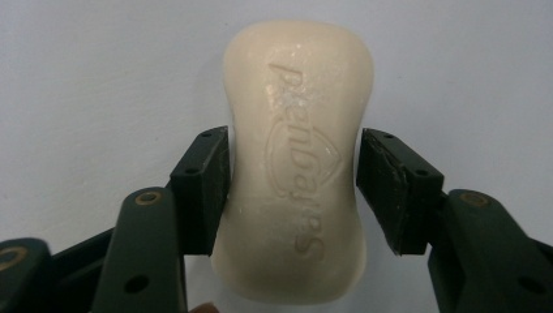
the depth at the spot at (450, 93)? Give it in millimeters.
I'd say 116 millimeters.
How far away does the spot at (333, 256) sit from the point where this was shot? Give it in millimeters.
Approximately 84 millimeters.
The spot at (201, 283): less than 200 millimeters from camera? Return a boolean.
true
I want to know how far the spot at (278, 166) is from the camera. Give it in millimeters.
Close to 85 millimeters.
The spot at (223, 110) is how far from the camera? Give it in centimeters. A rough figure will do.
I'd say 11 centimeters.
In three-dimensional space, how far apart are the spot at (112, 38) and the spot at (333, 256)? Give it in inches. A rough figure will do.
Best guess: 5 inches.
